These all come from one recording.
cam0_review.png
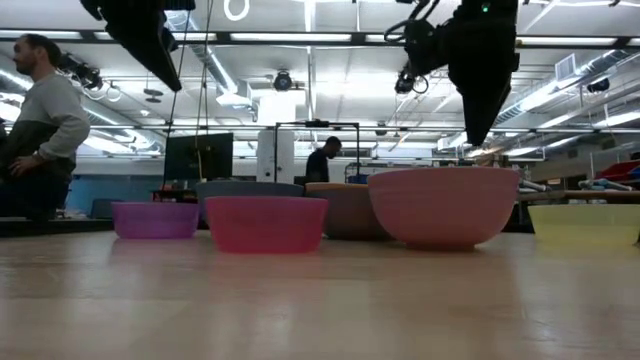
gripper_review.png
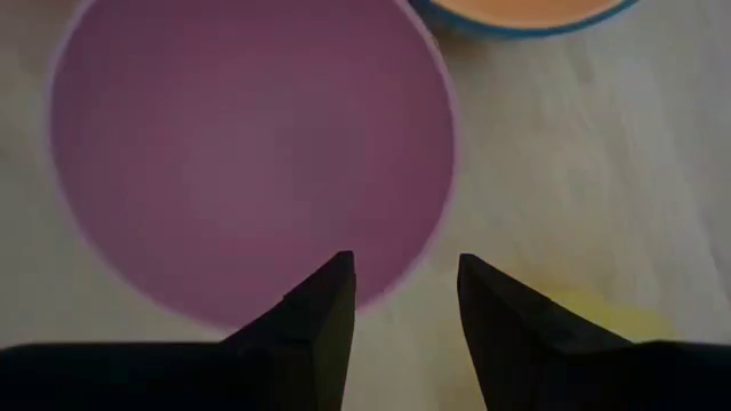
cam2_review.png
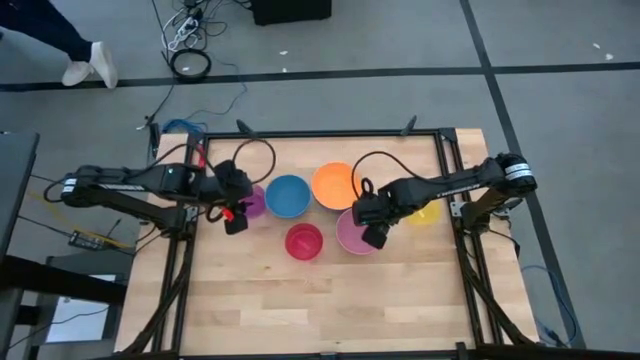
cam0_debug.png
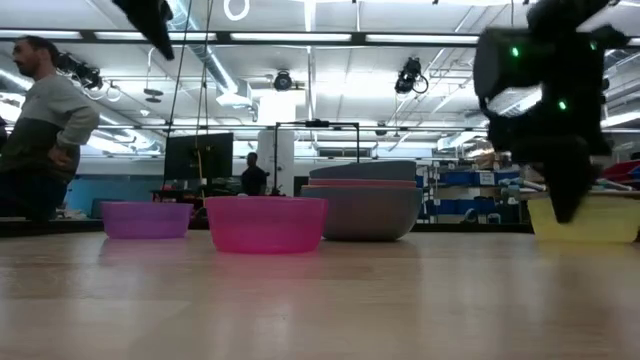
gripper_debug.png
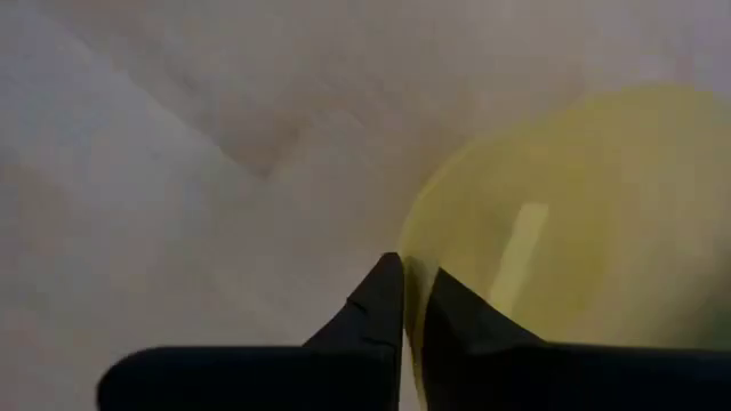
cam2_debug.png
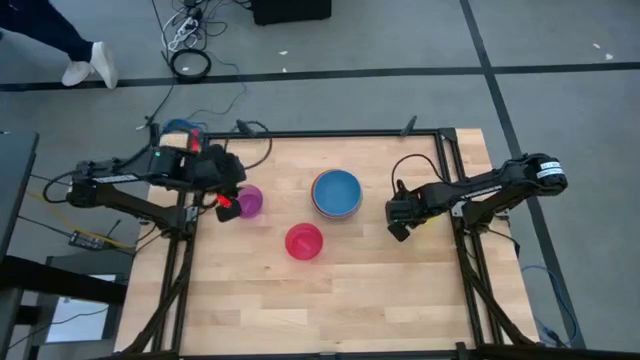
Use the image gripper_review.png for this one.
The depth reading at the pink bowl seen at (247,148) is 20.1 cm.
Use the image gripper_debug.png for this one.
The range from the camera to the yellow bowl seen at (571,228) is 14.2 cm.
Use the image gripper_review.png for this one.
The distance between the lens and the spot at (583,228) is 23.6 cm.
